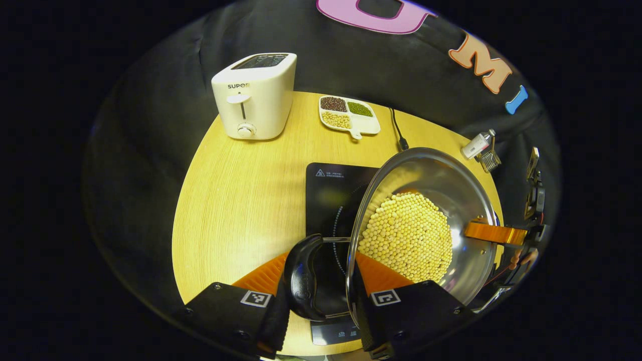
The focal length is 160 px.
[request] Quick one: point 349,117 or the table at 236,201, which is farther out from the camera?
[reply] point 349,117
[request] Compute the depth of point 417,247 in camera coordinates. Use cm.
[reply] roughly 16.8cm
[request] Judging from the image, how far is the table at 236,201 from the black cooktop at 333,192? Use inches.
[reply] roughly 6.1in
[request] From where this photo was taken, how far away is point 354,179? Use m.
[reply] roughly 0.225m
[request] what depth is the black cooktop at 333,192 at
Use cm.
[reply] roughly 21.3cm
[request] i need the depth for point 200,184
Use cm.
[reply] roughly 22.6cm
